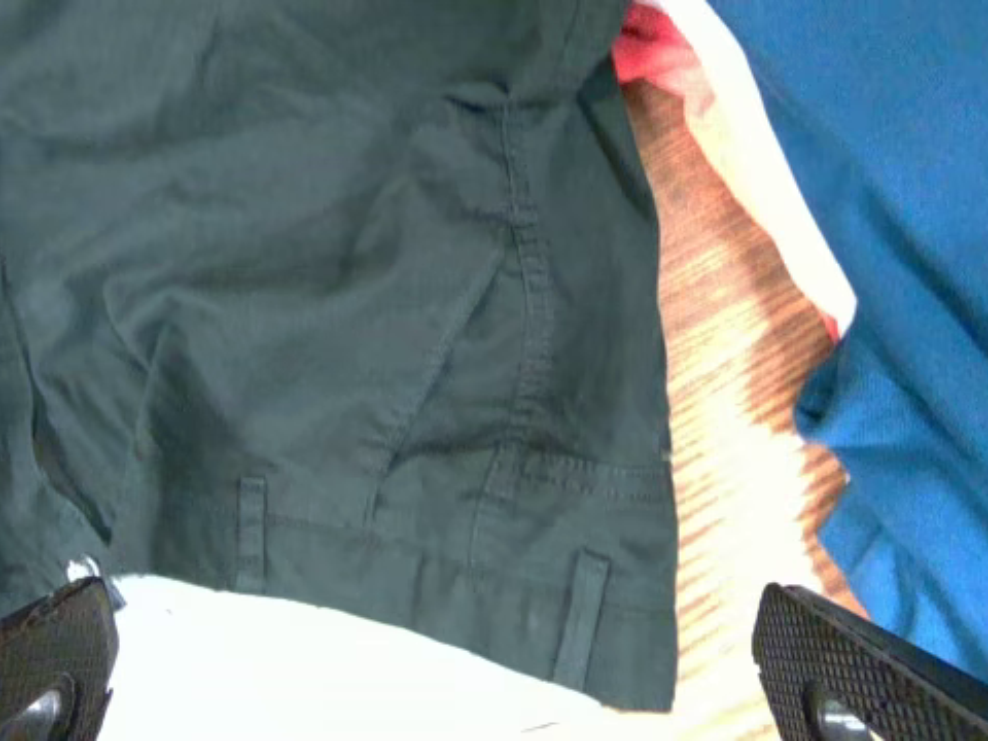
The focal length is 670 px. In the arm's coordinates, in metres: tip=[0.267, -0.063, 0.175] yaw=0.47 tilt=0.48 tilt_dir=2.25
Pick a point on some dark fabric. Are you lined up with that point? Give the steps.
Dark fabric: at (229, 338)
Where the gripper would land: (497, 468)
Gap right in the picture ≈ -0.120 m
Gap up in the picture ≈ 0.055 m
Picture right, in the arm's axes = (cos(yaw), sin(yaw)) = (cos(0.47), sin(0.47)) = (0.892, 0.453)
Picture up, in the arm's axes = (-sin(yaw), cos(yaw)) = (-0.453, 0.892)
Move = gap right * picture right + gap up * picture up = -0.120 * (0.892, 0.453) + 0.055 * (-0.453, 0.892) = (-0.132, -0.005) m
Goal = tip + move = (0.267, -0.063) + (-0.132, -0.005) = (0.135, -0.068) m
Distance to move = sqrt((-0.132)^2 + (-0.005)^2) = 0.132 m
Lined up (within 0.02 m)? 0.132 >= 0.02, so no
